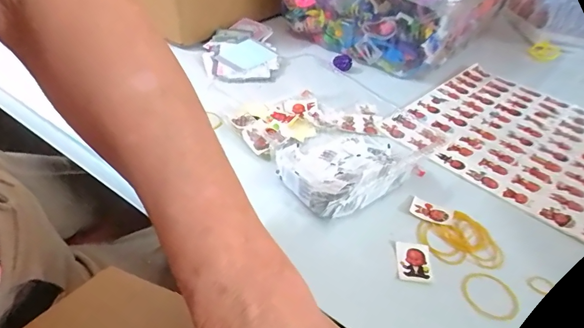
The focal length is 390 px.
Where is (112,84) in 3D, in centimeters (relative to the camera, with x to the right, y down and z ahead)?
(-8.3, -3.7, 18.1)

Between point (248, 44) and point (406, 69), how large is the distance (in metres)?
0.257

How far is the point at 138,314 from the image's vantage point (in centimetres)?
24.2

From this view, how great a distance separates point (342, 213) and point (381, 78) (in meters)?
0.347

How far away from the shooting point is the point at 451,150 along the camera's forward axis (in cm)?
47.2

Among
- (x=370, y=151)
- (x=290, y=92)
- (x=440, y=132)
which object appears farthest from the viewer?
(x=290, y=92)

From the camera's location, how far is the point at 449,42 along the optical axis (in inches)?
24.67

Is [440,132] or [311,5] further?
[311,5]

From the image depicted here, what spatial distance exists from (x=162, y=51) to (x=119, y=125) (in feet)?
0.156

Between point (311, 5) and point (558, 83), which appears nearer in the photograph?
point (311, 5)

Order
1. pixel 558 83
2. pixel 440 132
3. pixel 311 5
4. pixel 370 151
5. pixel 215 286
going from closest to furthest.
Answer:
pixel 215 286, pixel 370 151, pixel 440 132, pixel 311 5, pixel 558 83

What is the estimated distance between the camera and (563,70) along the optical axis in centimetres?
75.0

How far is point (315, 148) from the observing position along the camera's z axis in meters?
0.454

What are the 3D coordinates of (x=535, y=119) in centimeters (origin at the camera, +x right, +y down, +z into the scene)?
(34.3, -6.2, 55.0)

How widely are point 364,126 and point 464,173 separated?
133mm

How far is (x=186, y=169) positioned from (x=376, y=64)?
524mm

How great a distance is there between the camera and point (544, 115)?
56.2cm

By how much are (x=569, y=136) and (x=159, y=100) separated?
0.548 m

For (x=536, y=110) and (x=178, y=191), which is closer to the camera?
(x=178, y=191)

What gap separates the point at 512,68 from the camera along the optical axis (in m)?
0.804

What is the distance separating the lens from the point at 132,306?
25.1 centimetres

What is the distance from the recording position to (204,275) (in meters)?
0.161

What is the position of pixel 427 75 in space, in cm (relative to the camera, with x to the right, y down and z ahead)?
(21.4, -13.9, 61.4)
